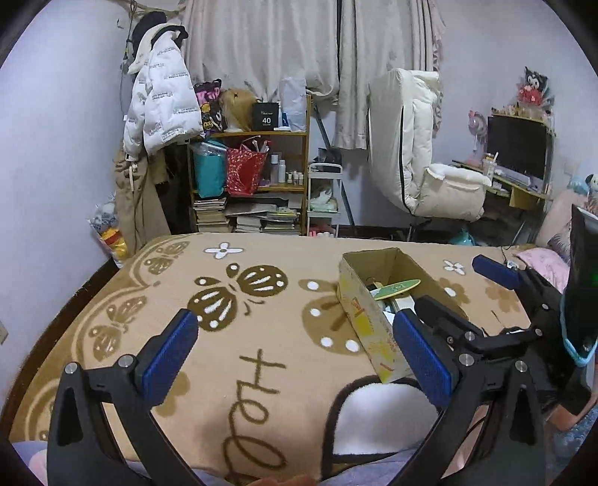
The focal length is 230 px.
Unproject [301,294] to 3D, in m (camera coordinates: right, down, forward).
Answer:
(0.014, 0.111, 0.509)

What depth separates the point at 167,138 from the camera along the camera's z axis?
81.4 cm

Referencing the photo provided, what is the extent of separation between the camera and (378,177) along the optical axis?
1163 millimetres

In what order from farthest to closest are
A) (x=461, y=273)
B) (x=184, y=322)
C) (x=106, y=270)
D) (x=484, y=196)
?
(x=106, y=270) > (x=484, y=196) > (x=461, y=273) > (x=184, y=322)

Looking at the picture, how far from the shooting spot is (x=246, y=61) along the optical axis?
1078 mm

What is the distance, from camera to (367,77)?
110.9 centimetres

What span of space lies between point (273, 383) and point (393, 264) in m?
0.37

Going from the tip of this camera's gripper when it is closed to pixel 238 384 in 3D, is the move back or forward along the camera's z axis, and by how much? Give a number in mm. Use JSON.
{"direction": "forward", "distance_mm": 175}

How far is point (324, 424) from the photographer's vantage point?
0.25 meters

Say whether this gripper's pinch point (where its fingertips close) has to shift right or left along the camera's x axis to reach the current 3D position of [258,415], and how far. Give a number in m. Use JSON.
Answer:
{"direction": "left", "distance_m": 0.053}

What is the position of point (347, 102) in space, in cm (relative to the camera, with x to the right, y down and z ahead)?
(31.7, -87.2, 120.5)

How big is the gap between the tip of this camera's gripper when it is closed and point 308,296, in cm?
38.5

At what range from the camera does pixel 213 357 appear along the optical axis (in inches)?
13.53

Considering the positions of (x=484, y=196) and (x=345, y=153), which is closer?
(x=484, y=196)

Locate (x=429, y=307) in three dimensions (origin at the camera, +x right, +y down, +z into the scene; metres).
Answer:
(0.088, 0.041, 0.129)

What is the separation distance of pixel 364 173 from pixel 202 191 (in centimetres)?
109.3

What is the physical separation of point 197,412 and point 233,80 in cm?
155.0

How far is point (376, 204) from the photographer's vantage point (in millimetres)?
1656

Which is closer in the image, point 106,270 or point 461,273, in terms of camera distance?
point 461,273

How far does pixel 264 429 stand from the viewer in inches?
9.52

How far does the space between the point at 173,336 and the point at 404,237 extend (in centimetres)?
160.2

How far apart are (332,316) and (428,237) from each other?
155.6cm

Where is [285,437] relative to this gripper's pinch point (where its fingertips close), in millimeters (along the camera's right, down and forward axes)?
(-14, 230, 103)

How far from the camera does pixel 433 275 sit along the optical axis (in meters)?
0.58

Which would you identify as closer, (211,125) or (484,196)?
(484,196)

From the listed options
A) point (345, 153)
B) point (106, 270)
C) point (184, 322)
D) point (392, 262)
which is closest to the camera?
point (184, 322)

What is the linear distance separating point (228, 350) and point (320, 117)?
1.46 metres
